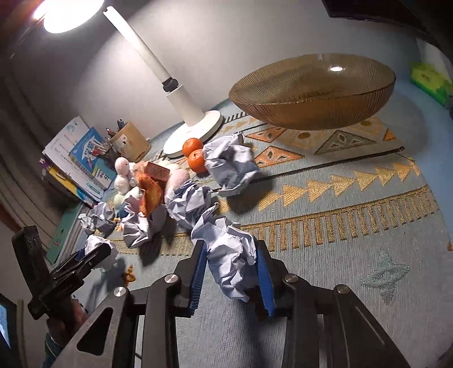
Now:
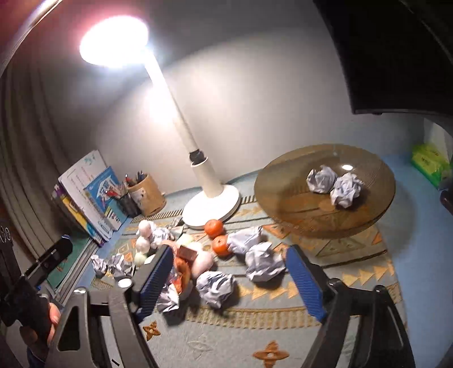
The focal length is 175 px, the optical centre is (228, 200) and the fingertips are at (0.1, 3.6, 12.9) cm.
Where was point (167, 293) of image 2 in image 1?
[138, 223]
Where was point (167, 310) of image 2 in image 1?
[136, 243]
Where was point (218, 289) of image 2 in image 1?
[188, 201]
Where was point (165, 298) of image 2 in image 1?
[132, 227]
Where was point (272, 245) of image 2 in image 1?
[258, 151]
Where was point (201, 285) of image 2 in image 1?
[168, 200]
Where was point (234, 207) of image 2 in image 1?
[214, 125]
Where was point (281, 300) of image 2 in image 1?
[274, 210]
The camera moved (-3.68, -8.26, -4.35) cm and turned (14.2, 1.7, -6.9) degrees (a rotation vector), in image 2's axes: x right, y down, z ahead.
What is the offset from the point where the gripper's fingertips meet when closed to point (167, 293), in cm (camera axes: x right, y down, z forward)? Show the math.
Same point in image 1: (138, 223)
Lens distortion: large, but it has little effect on this depth
Without the rotation = (138, 223) rotated by (-14.2, -1.7, 6.9) degrees = (121, 258)
Shift in x = 121 - 167 = -46 px
Pixels from centre = 121 - 228 = -107 px
Depth = (focal length × move right - pixels from centre × move ahead) / shift = (175 × (-3.68) - (-107) × (-4.35)) / (-46) = (-644 - 465.45) / (-46) = -1109.45 / (-46) = 24.1 cm
Right of the camera ≈ -9.8 cm
Down from the camera ≈ 14.9 cm
Offset = (right, down, depth) - fingertips = (-9.8, 14.9, 24.1) - (0.1, 3.6, 12.9) = (-9.9, 11.3, 11.2) cm
Would closing now pinch that exact spot? no
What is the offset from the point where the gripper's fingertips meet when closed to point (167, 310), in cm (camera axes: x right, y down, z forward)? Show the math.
Same point in image 1: (136, 243)
Lens distortion: large, but it has little effect on this depth
Without the rotation = (136, 243) rotated by (-14.2, -1.7, 6.9) degrees = (113, 281)
Shift in x = 113 - 167 = -54 px
Pixels from centre = 113 - 228 = -115 px
Depth = (focal length × move right - pixels from centre × move ahead) / shift = (175 × (-3.68) - (-115) × (-4.35)) / (-54) = (-644 - 500.25) / (-54) = -1144.25 / (-54) = 21.2 cm
Right of the camera ≈ -9.0 cm
Down from the camera ≈ 16.4 cm
Offset = (right, down, depth) - fingertips = (-9.0, 16.4, 21.2) - (0.1, 3.6, 12.9) = (-9.1, 12.8, 8.3) cm
Would closing now pinch that exact spot? no
